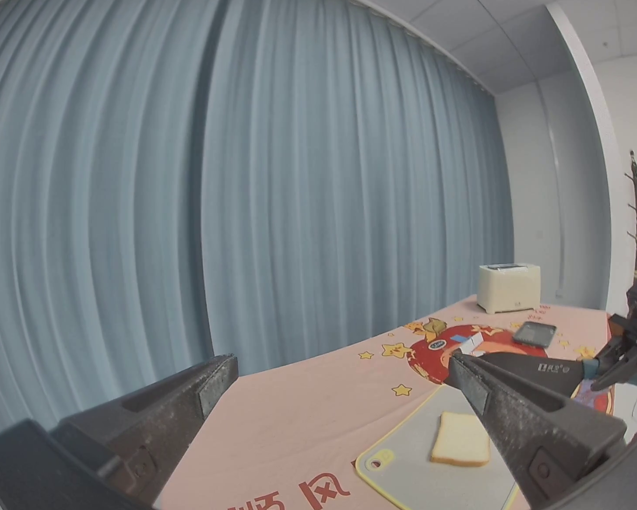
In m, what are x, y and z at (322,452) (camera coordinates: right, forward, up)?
(0.001, 0.265, -0.280)

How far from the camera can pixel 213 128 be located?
82.2 centimetres

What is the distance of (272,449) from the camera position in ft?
0.896

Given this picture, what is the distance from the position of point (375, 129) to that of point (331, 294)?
39.13 inches

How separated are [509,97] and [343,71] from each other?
2.576 m

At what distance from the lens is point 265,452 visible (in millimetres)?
267

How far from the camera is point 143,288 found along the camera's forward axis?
750mm

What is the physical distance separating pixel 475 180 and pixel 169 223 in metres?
2.319

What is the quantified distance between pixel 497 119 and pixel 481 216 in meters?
1.579

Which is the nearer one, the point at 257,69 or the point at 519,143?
the point at 257,69

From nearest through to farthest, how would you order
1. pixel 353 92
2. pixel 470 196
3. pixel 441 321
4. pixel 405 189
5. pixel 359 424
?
1. pixel 359 424
2. pixel 441 321
3. pixel 353 92
4. pixel 405 189
5. pixel 470 196

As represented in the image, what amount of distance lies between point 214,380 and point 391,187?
135.5 cm

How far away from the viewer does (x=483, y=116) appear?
6.298 ft

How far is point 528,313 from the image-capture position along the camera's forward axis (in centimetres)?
60.7

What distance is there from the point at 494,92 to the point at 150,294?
12.850 feet

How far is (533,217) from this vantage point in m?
2.031

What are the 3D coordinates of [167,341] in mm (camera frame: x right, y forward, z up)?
(-604, 795, -347)

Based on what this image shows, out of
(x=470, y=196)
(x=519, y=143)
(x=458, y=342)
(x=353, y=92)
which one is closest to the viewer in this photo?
(x=458, y=342)

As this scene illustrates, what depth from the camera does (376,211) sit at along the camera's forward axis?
128.0 centimetres

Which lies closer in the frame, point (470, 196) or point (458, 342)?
point (458, 342)

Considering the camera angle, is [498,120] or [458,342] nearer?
[458,342]

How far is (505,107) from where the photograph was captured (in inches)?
79.59

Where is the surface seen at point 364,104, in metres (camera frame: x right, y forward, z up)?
(0.267, 1.202, 0.904)
